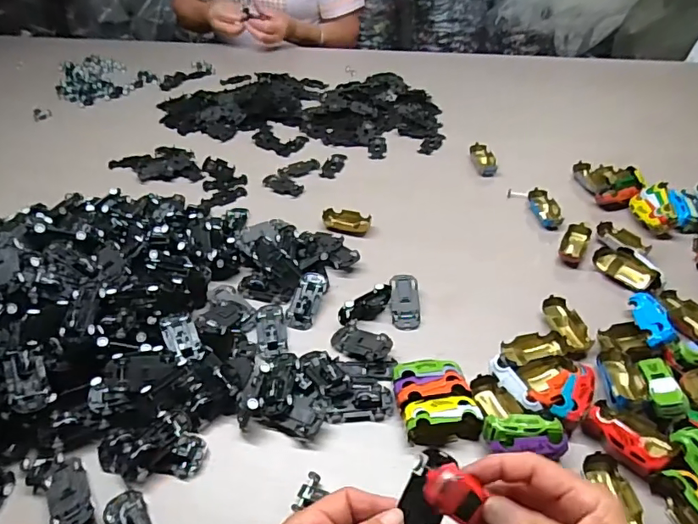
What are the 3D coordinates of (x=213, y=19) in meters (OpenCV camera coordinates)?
(-0.305, -0.548, 1.113)

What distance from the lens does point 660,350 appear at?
46.9 centimetres

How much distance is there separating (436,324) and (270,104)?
54.7 cm

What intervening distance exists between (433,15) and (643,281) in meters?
1.888

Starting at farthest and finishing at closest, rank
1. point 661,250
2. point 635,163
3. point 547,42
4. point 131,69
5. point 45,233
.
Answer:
point 547,42 > point 131,69 > point 635,163 > point 661,250 > point 45,233

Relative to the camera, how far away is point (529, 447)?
0.395 m

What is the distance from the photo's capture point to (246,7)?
1099 millimetres

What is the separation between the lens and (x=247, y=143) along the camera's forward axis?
81.2 cm

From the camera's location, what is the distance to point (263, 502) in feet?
1.301

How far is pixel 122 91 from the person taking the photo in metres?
0.997

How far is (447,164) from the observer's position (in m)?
0.755

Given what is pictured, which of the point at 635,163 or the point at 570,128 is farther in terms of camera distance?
the point at 570,128

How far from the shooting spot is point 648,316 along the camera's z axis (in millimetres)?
486

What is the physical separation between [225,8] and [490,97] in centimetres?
63.4

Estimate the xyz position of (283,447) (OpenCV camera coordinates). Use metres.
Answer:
(-0.057, 0.162, 0.431)

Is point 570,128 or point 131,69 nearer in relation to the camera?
point 570,128

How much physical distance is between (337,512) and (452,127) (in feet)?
2.184

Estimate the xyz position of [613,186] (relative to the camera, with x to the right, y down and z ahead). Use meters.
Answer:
(0.356, -0.102, 0.662)

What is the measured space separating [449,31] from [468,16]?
0.330 ft

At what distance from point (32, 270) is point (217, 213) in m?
0.255

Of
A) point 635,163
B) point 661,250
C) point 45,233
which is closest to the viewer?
point 45,233

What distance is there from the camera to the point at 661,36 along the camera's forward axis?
1.599 meters

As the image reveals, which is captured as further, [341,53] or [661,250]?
[341,53]
